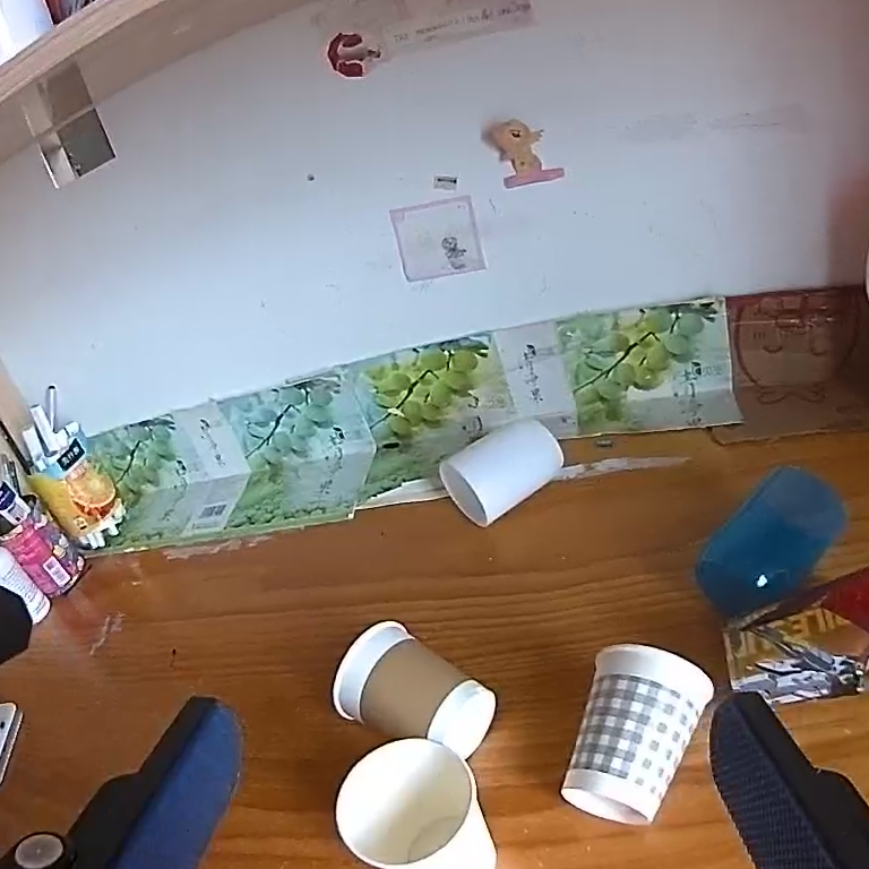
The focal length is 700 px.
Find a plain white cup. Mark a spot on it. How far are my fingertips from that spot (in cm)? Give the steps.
Where the fingertips would meet: pixel (484, 707), depth ~ 12.9 cm
Plain white cup: pixel (508, 463), depth ~ 56.5 cm
Ahead = object depth - fingertip depth = 56.5 - 12.9 = 43.6 cm
Right of the fingertips ~ 2.3 cm
Down from the fingertips ~ -7.8 cm
Distance = sqrt(ahead**2 + right**2 + down**2) = sqrt(43.6**2 + 2.3**2 + (-7.8)**2) = 44.4 cm
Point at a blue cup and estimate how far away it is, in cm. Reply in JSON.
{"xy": [791, 518], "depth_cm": 42.7}
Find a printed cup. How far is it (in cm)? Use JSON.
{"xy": [646, 703], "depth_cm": 35.0}
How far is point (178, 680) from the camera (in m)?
0.542
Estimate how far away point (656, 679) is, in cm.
35.6
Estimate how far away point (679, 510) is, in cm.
53.7
